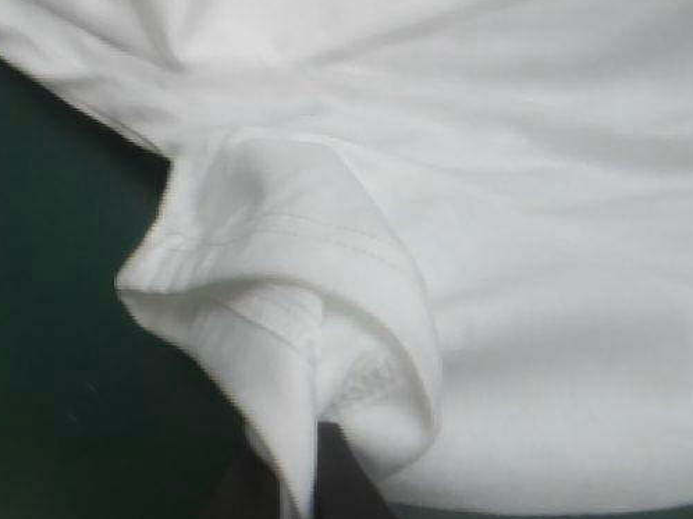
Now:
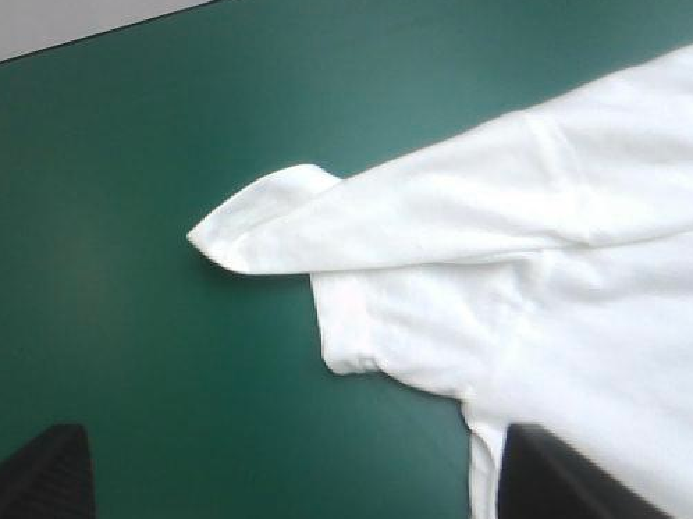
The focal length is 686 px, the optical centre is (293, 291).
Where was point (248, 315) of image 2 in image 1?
out of view
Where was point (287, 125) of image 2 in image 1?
out of view
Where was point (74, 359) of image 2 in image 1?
out of view
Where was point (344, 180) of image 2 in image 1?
out of view
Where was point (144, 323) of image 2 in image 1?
out of view
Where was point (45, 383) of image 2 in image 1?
out of view
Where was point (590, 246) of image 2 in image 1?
out of view
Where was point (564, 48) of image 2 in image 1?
out of view
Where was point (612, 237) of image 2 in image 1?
out of view
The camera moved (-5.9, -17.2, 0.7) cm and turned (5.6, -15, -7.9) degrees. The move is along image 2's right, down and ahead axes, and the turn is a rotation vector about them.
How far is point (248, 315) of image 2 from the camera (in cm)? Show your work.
Match in image 1: out of view, so can't triangulate
Depth ≈ 34.7 cm
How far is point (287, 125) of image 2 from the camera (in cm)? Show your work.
Match in image 1: out of view, so can't triangulate
Depth ≈ 37.7 cm
